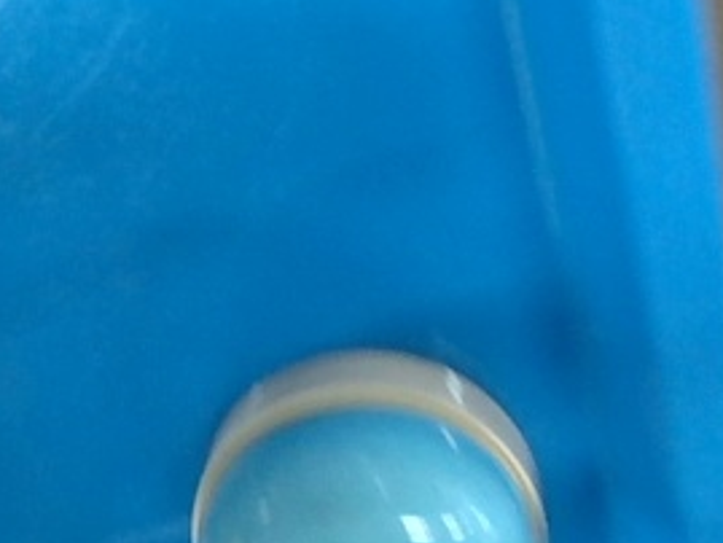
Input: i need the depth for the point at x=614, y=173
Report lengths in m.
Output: ~0.149 meters
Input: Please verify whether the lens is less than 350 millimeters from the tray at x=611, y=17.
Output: yes
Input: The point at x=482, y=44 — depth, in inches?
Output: ~6.7 inches
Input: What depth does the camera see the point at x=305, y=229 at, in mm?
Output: ~183 millimeters
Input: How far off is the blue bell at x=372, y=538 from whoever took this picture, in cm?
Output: ~16.3 centimeters
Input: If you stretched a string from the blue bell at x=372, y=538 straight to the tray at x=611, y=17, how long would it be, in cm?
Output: ~8.6 centimeters
